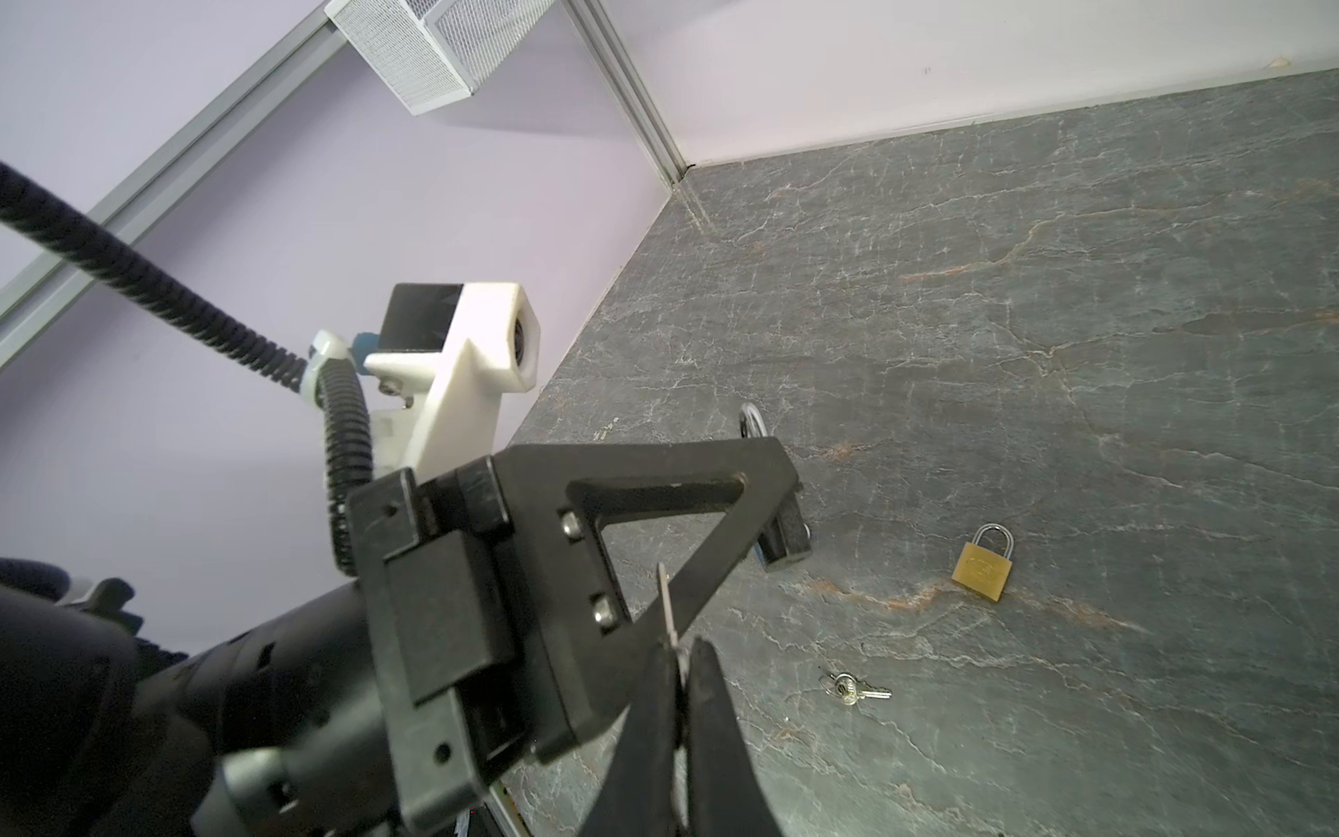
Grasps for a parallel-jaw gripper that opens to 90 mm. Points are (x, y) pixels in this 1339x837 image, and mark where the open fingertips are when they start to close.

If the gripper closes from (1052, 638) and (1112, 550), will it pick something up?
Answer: No

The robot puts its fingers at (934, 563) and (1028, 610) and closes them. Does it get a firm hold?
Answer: Yes

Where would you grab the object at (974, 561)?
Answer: [[947, 543], [1036, 580]]

